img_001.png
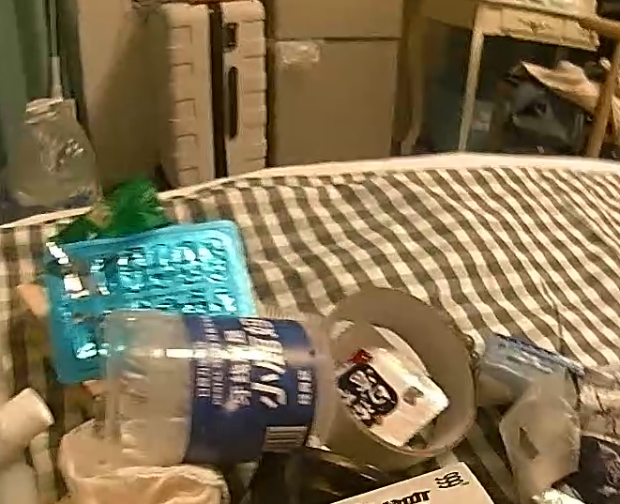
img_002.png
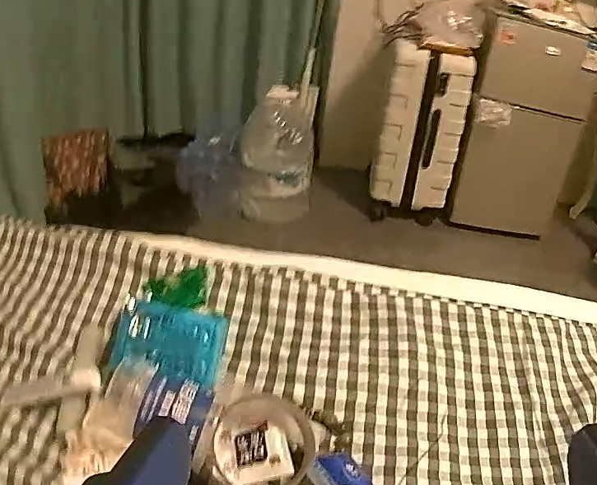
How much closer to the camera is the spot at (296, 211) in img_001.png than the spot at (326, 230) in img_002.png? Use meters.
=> 1.33 meters
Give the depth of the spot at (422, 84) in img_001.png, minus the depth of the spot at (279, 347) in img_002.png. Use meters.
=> 1.57 meters
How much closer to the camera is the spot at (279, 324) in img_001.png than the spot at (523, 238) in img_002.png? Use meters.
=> 1.57 meters
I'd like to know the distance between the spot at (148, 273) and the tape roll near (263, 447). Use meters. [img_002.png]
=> 0.25 meters
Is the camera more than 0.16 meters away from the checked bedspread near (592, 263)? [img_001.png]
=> yes
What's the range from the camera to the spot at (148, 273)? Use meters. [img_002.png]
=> 0.53 meters
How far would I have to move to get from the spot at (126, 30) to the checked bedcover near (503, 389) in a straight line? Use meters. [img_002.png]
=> 2.08 meters
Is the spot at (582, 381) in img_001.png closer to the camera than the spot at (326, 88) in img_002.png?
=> yes
